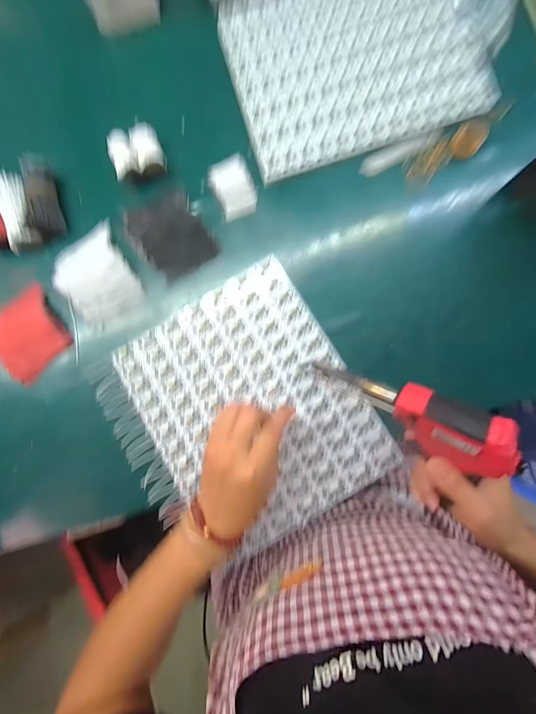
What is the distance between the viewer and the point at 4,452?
0.393m

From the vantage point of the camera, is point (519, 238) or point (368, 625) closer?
point (368, 625)

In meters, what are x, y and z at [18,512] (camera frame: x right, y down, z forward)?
(-0.333, 0.203, 0.401)

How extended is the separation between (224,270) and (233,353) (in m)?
0.108

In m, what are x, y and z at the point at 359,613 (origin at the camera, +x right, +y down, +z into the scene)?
(0.063, 0.182, 0.227)

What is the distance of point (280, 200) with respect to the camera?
15.57 inches

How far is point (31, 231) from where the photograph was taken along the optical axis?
381 mm

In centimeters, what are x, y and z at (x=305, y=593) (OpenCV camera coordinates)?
(2.8, 18.9, 25.5)

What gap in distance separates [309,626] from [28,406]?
404 mm

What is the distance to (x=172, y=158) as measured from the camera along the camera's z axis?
0.399 meters

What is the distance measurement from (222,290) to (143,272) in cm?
10.5

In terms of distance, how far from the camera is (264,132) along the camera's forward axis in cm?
38.1

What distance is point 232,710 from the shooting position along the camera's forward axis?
0.702ft

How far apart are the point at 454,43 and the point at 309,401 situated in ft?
1.580

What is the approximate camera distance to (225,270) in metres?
0.385

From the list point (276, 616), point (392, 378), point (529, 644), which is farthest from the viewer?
point (392, 378)

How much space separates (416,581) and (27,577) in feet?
4.684

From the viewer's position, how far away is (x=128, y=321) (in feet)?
1.269

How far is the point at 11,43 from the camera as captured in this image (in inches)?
16.63

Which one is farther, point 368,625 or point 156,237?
point 156,237

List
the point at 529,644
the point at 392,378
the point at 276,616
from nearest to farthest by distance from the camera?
1. the point at 529,644
2. the point at 276,616
3. the point at 392,378

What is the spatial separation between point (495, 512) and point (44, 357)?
1.682 feet
